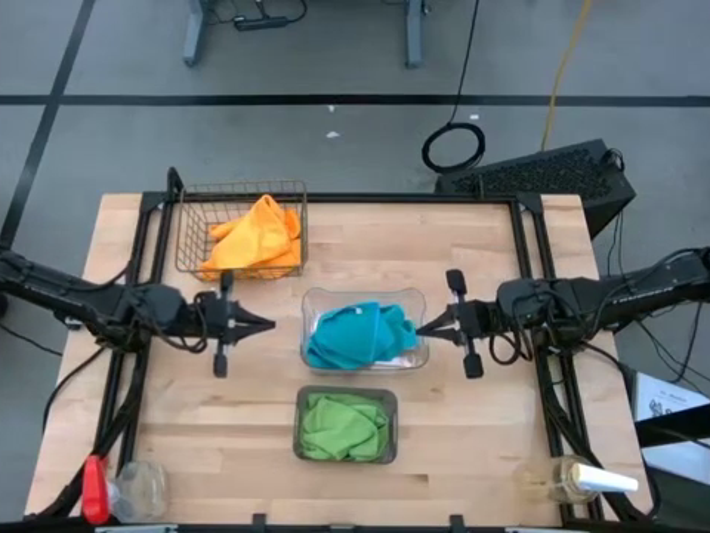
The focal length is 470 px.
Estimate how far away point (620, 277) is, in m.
0.741
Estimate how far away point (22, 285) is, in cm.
73.1
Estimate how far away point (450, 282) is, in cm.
81.7
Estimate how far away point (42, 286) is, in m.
0.732
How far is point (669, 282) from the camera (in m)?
0.715
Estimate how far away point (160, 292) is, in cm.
71.1
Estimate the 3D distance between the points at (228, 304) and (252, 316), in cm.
4.7
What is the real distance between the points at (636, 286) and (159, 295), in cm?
73.3
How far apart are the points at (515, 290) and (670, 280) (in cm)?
24.0
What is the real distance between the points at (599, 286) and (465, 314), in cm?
21.9
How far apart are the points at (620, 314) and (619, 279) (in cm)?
13.9
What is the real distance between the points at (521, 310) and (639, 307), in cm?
28.9
